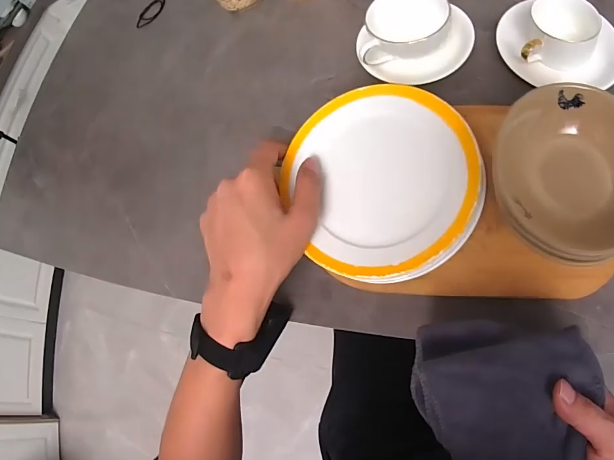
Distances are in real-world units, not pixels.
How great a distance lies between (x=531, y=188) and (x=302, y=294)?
231mm

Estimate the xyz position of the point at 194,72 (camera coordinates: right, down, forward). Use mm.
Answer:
(-179, -238, 574)

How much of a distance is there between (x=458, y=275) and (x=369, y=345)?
0.23 meters

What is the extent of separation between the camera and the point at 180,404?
0.33 metres

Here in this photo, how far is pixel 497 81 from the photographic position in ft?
1.25

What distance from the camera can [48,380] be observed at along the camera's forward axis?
5.568 ft

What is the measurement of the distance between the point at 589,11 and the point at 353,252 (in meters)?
0.34

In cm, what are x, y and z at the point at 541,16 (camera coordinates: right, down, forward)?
(21.9, -21.3, 30.6)

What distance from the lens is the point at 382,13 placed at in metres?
0.38

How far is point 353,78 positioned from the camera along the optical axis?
1.468 feet

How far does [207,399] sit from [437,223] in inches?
9.44

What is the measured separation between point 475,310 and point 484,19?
34.2 cm

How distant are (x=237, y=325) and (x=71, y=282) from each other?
2019 mm

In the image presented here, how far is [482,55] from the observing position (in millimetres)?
389

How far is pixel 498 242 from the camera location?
1.049ft

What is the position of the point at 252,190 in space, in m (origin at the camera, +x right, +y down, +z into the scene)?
(-0.044, -0.031, 0.321)

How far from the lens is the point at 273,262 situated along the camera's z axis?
0.32 meters

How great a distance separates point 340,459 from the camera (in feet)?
1.72
